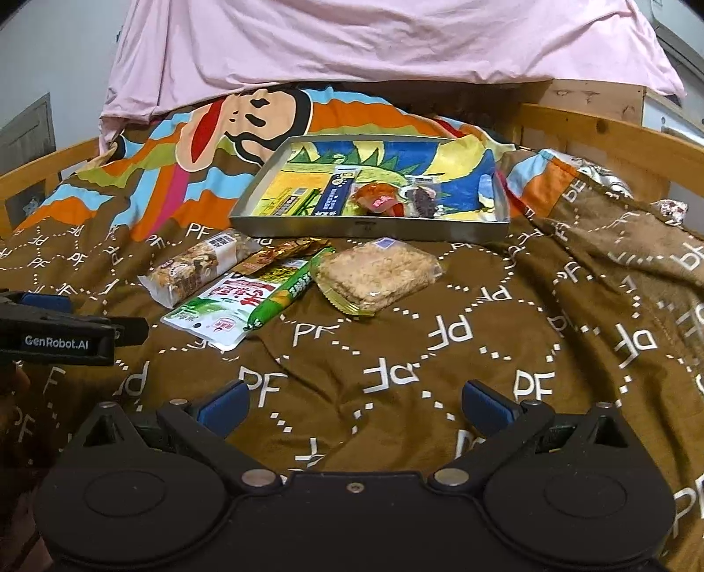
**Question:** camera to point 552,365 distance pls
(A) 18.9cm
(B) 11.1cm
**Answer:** A

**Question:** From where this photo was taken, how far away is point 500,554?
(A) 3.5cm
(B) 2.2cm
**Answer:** A

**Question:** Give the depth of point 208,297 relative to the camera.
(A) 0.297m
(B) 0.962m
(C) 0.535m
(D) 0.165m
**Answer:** A

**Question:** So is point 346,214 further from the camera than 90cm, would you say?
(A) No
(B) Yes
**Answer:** A

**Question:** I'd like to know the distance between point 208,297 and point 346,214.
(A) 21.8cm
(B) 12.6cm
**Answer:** A

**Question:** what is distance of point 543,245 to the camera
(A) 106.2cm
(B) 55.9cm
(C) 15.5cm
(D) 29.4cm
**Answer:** D

